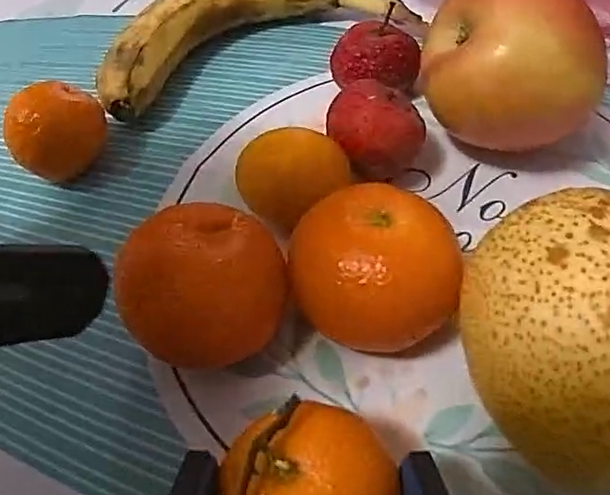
what depth is the spot at pixel column 156, row 374 at
Use metres.
Answer: 0.154 m or so.
From where the camera stands, is the spot at pixel column 237, row 272 or the spot at pixel column 240, row 44 closer?
Answer: That's the spot at pixel column 237, row 272.
So how far is the spot at pixel column 240, row 44 from the spot at pixel column 156, row 374 (metres)?
Answer: ~0.171 m
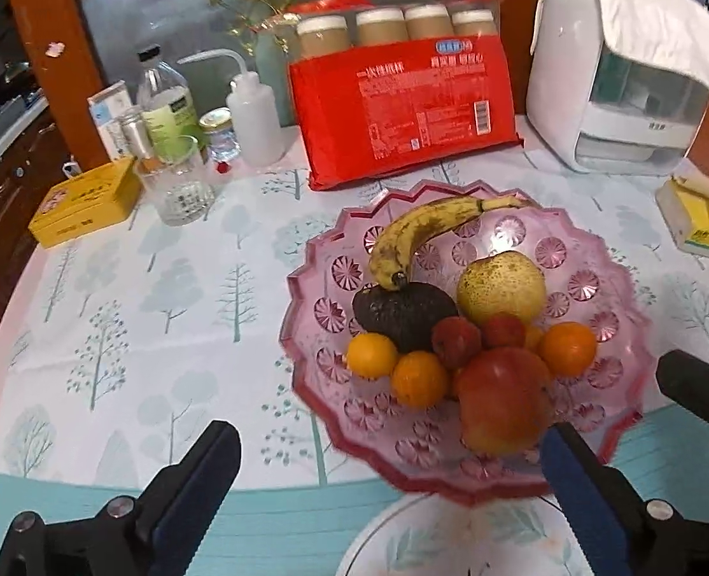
what depth is the spot at pixel column 261, row 87 at
Use metres.
Answer: 0.438 m or so.
From where the camera stands, is the spot at pixel column 585, row 339 or the spot at pixel column 120, row 249 closer?
Answer: That's the spot at pixel column 585, row 339.
So how far is the spot at pixel column 585, row 339 from the spot at pixel column 456, row 133 (metres)?
Answer: ~0.300 m
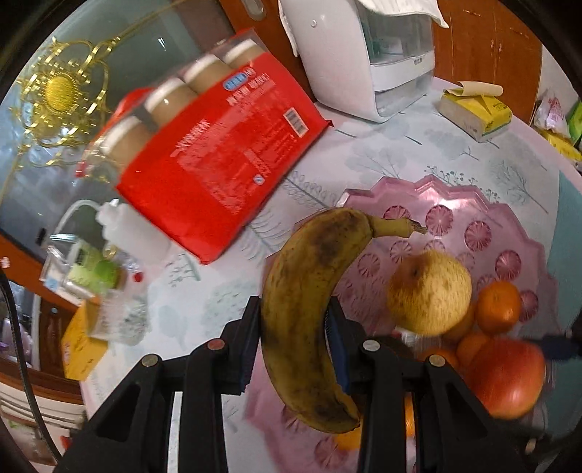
what depth is the spot at pixel column 461, row 174 at
Use metres.
Answer: 0.226 m or so.
From where the camera stands, is the spot at pixel column 183, row 379 or the spot at pixel column 258, row 242 closer?
Answer: That's the spot at pixel column 183, row 379.
So how far is the spot at pixel column 182, row 70 from the spot at pixel column 461, row 174 (metres)?
Answer: ~0.387 m
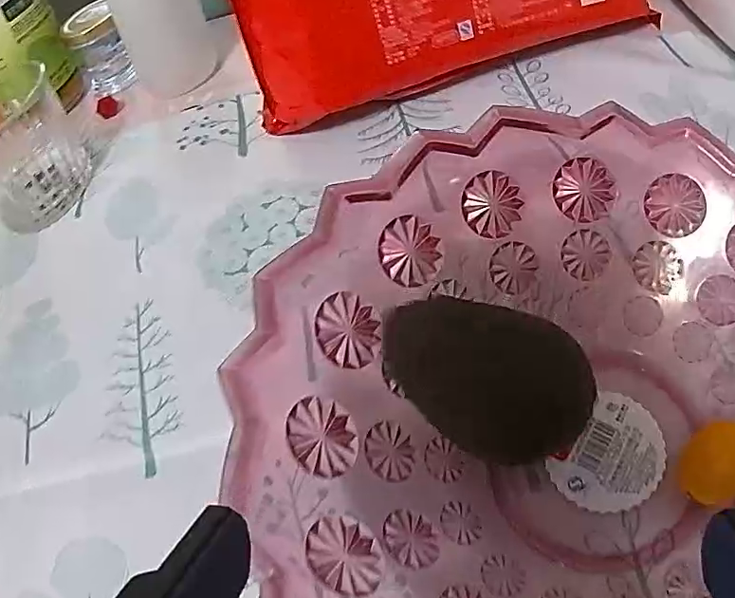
what depth is the spot at pixel column 204, row 518 at
Use metres.
Answer: 0.104 m or so.
From where the camera stands, is the spot at pixel column 60, row 21 or the spot at pixel column 29, row 141 closer?
Answer: That's the spot at pixel column 29, row 141.
So how far is the spot at pixel column 508, row 68 from the spot at pixel column 64, row 69 (metres)?
Answer: ~0.333 m
